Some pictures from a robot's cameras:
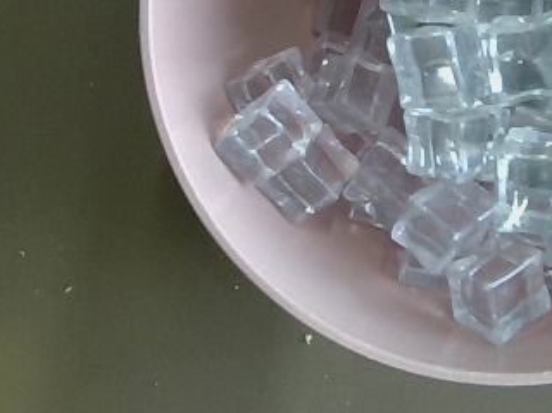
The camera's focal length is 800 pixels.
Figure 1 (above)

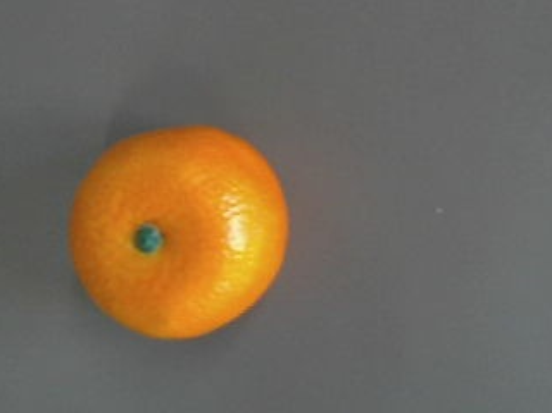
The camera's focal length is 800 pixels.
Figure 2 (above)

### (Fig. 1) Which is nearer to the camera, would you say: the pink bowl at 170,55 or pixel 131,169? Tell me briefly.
That would be the pink bowl at 170,55.

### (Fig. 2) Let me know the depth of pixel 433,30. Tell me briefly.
That's 28.6 centimetres.

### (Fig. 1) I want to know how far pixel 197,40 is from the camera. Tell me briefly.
Its depth is about 24.5 centimetres.

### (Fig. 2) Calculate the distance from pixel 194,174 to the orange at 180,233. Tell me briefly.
About 1.9 centimetres, straight-line.

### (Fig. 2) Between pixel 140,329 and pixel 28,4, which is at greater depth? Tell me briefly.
Pixel 28,4 is further away.

